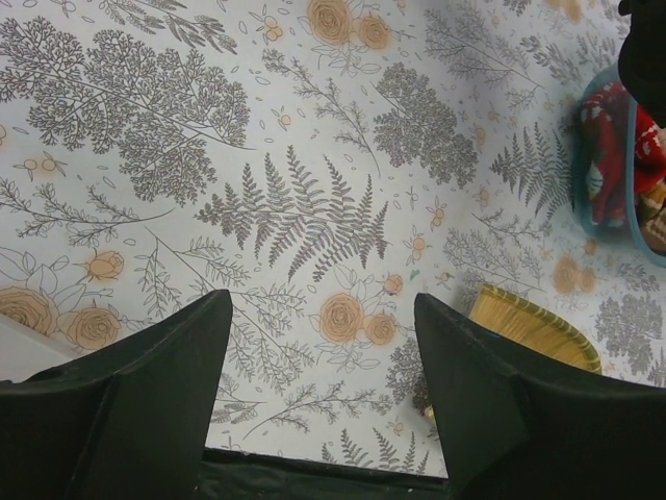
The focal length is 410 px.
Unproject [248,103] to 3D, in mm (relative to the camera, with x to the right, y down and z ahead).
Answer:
(-55, -108, 293)

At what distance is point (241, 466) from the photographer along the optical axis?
0.974 ft

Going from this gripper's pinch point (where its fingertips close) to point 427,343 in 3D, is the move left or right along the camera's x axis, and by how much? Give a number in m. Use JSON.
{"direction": "right", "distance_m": 0.034}

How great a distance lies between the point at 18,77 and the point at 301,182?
184 mm

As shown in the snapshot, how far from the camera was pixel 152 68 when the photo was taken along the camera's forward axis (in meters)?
0.264

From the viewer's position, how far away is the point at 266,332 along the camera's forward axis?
302mm

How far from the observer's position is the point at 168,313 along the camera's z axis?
27.1 cm

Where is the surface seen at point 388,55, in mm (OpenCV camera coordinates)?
(55, -169, 347)

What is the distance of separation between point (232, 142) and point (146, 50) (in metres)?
0.078

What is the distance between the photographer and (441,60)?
0.372 m

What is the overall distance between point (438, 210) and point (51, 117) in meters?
0.301

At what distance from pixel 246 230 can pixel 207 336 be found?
0.584 ft

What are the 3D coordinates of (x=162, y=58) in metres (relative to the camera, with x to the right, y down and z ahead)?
(-0.107, -0.129, 0.267)

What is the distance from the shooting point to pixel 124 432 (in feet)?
0.244

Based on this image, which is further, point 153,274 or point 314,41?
point 314,41

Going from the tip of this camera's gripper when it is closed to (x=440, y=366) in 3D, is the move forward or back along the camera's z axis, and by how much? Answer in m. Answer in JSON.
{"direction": "back", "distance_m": 0.037}

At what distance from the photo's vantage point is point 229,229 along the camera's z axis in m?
0.288

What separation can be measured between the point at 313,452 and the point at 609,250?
0.428 m

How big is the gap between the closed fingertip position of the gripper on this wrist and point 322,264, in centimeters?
17.2

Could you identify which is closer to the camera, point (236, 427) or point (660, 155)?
point (236, 427)

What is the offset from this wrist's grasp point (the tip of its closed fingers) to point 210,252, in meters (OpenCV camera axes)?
(-0.078, -0.019, 0.134)

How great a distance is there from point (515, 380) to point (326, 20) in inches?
12.80

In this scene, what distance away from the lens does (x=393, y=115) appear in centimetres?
35.0

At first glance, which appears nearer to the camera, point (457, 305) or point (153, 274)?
point (153, 274)

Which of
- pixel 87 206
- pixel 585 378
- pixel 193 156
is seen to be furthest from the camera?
pixel 193 156

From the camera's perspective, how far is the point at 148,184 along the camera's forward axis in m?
0.265

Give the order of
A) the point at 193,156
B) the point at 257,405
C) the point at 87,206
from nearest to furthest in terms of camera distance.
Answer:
1. the point at 87,206
2. the point at 193,156
3. the point at 257,405
